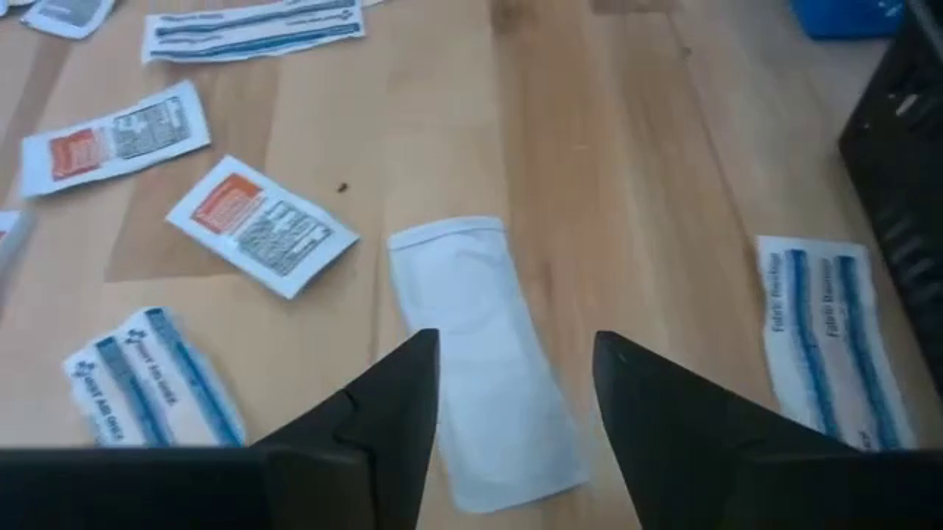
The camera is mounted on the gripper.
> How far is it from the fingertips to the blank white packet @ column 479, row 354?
31 mm
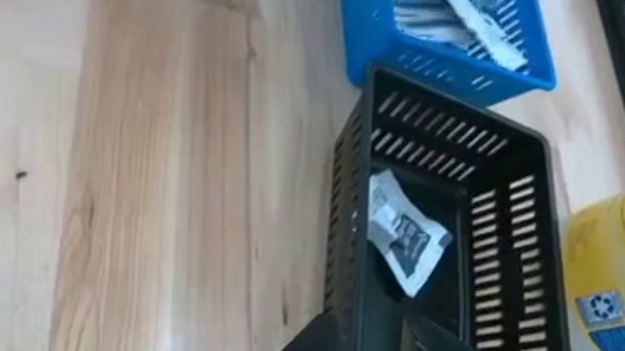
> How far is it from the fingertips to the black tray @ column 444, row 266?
192 mm
